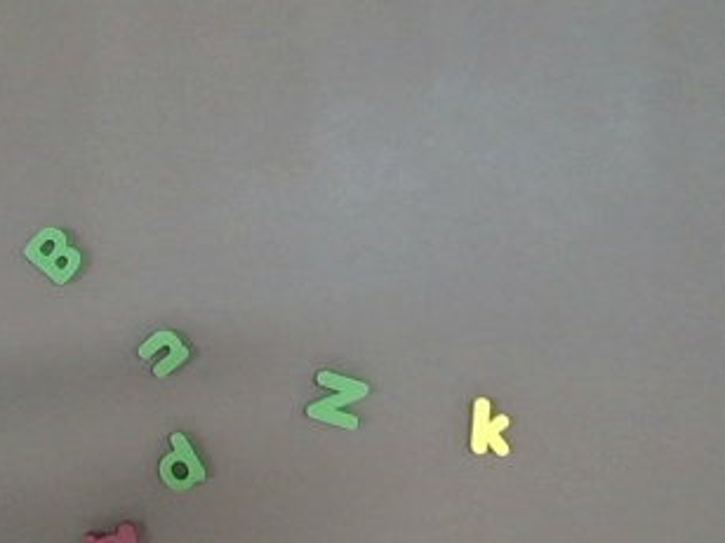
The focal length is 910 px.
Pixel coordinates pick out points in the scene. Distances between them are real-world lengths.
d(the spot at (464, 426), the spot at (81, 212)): 261 millimeters
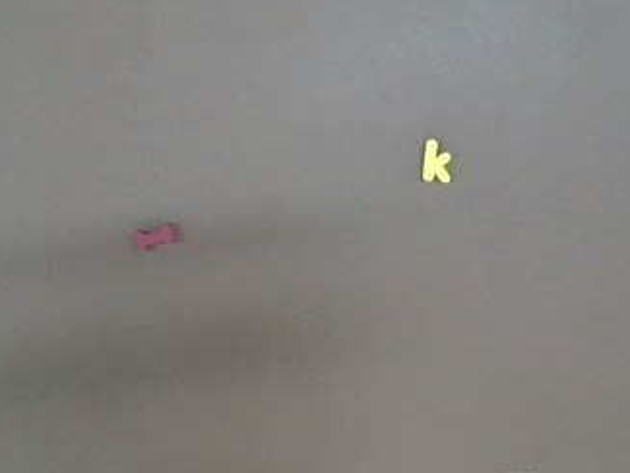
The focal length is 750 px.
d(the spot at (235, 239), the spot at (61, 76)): 190 millimeters
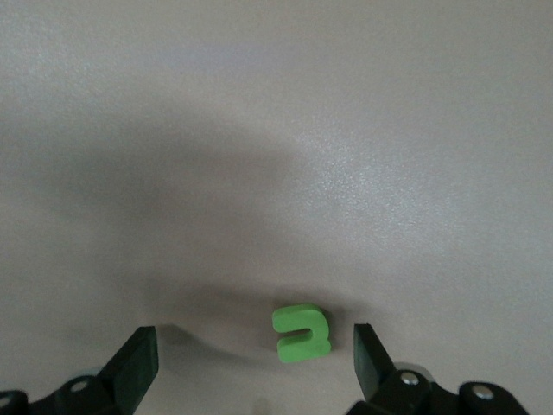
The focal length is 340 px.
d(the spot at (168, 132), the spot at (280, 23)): 66 millimeters
